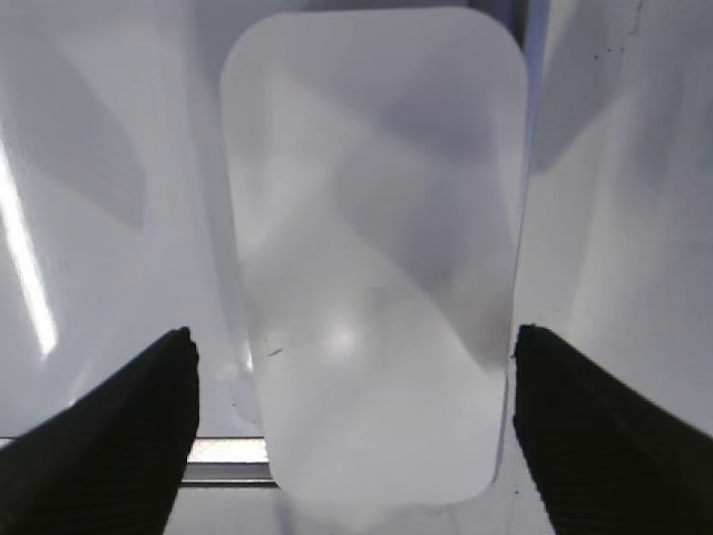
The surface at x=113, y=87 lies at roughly 143 millimetres from the camera.
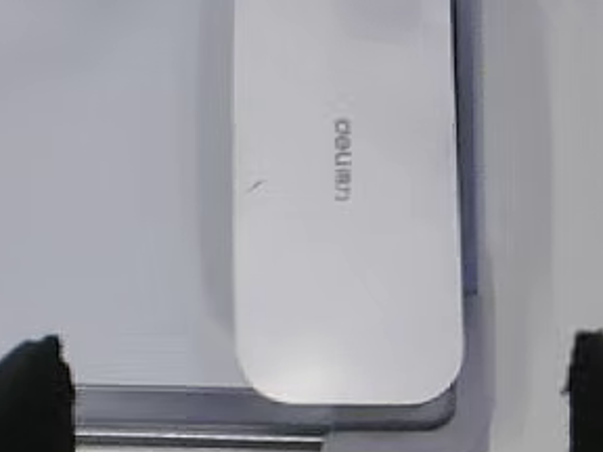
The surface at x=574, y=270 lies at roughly 311 millimetres from the camera.
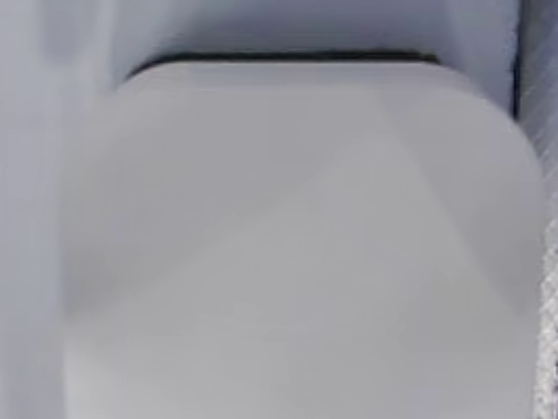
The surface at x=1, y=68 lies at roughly 155 millimetres from the camera.
